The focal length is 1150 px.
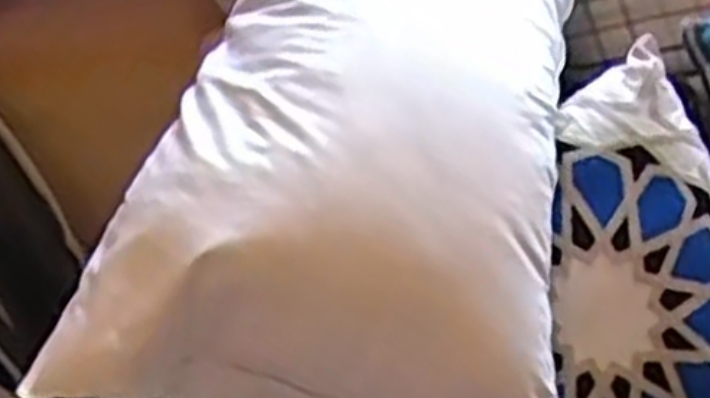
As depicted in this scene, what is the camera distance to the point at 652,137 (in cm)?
109.1

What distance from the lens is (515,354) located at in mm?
909

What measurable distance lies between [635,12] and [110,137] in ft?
2.640

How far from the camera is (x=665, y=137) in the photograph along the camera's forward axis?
1.093m

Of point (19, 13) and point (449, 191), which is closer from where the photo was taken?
point (449, 191)

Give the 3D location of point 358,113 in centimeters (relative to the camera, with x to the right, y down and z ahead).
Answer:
(0.3, -7.1, 94.7)

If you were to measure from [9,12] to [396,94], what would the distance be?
86.9 centimetres

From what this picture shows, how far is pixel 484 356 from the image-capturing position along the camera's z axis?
903 millimetres

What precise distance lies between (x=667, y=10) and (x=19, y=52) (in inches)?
35.50

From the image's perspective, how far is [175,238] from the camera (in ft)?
2.929

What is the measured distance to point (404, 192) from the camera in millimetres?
934

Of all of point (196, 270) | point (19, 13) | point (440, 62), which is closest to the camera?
point (196, 270)

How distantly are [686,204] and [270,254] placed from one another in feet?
1.417

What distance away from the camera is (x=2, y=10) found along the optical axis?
163.8 centimetres

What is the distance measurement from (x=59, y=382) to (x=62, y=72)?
2.858 feet

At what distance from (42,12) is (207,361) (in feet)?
2.907

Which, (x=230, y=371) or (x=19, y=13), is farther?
(x=19, y=13)

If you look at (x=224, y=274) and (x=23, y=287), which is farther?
(x=23, y=287)

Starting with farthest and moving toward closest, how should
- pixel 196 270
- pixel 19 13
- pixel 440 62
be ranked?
pixel 19 13
pixel 440 62
pixel 196 270

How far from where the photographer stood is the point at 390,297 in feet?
2.904

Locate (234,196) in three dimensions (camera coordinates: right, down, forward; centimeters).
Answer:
(-9.3, -0.2, 91.0)

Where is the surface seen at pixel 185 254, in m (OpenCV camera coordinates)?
(-0.127, 0.042, 0.886)

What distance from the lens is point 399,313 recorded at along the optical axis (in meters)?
0.890
